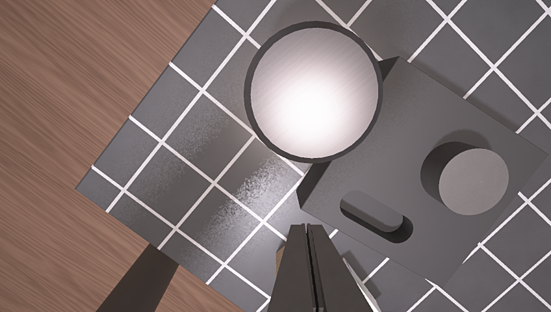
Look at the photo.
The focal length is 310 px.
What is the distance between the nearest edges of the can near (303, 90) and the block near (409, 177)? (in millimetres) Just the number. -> 8
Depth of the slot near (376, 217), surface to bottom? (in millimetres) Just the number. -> 20
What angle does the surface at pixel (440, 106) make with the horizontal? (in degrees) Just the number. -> 0
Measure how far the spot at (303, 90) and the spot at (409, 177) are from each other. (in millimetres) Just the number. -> 129
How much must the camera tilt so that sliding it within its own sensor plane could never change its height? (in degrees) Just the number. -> 13
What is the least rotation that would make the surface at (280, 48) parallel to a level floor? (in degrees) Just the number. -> 0
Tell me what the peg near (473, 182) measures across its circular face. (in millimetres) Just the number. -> 48
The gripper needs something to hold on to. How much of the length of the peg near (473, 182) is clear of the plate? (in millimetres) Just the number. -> 27
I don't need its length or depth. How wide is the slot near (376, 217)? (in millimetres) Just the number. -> 24
